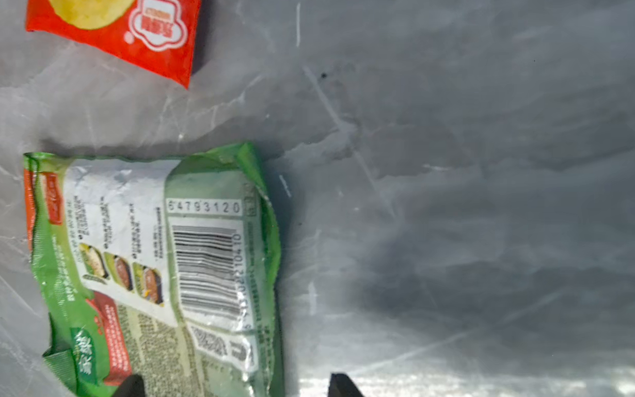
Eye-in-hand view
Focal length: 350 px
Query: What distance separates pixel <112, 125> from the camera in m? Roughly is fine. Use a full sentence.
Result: Pixel <112, 125> appears at a camera distance of 0.14 m.
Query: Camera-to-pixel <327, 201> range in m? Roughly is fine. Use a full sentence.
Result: In camera coordinates, pixel <327, 201> has a depth of 0.12 m.
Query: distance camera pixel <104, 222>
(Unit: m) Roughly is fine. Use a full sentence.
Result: Pixel <104, 222> has a depth from the camera of 0.13 m.
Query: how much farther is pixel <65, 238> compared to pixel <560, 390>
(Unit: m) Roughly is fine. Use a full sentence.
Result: The front-to-back separation from pixel <560, 390> back to pixel <65, 238> is 0.03 m.
